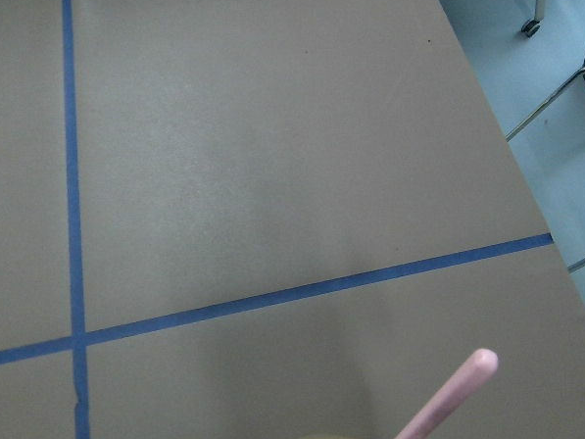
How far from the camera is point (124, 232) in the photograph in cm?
37.9

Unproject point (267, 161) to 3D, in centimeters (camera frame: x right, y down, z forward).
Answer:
(-2.3, -5.3, 41.4)

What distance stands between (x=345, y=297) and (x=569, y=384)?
18.6 cm

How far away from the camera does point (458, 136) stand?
43.7 centimetres

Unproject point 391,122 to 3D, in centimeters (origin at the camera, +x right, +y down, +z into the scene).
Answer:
(9.6, -9.4, 43.9)

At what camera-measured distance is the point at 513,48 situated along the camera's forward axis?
5.515 feet

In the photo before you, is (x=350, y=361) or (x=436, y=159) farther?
(x=436, y=159)

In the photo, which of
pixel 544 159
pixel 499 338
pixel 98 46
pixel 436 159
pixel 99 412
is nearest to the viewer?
pixel 99 412

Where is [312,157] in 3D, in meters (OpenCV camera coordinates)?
(0.018, -0.058, 0.418)

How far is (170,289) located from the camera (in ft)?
1.190

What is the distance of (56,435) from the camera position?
12.47 inches

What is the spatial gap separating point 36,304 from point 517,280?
0.390 m

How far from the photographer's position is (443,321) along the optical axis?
1.198 feet

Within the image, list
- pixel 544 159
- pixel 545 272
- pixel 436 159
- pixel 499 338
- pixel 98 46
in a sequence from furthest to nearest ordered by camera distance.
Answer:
pixel 544 159 > pixel 98 46 > pixel 436 159 > pixel 545 272 > pixel 499 338

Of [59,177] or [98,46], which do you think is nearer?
[59,177]

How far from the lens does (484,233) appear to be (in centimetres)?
39.8

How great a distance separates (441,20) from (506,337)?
13.47 inches

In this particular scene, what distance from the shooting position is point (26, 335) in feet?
1.122

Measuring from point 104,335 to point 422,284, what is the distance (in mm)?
256

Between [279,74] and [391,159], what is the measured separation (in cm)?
14.1

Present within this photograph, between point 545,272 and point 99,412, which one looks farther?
point 545,272

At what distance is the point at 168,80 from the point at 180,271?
195 millimetres

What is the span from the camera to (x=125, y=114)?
42.5 centimetres
